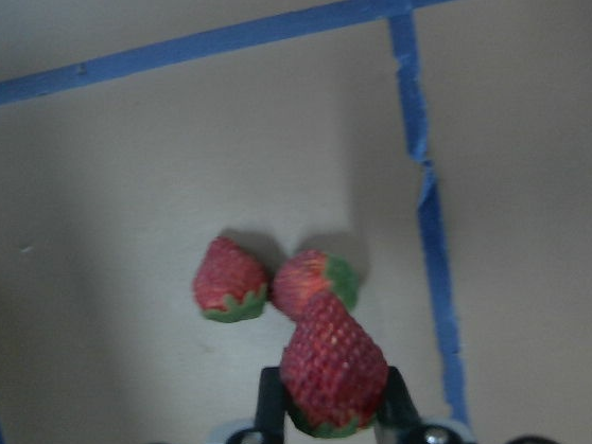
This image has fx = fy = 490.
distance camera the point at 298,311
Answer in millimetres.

189 millimetres.

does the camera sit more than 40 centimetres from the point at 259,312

No.

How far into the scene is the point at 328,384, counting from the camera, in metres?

0.130 metres.

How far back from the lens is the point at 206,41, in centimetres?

20.7 centimetres.

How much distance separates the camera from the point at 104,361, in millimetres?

242 millimetres.

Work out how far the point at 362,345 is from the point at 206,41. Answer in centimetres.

14.2 centimetres.

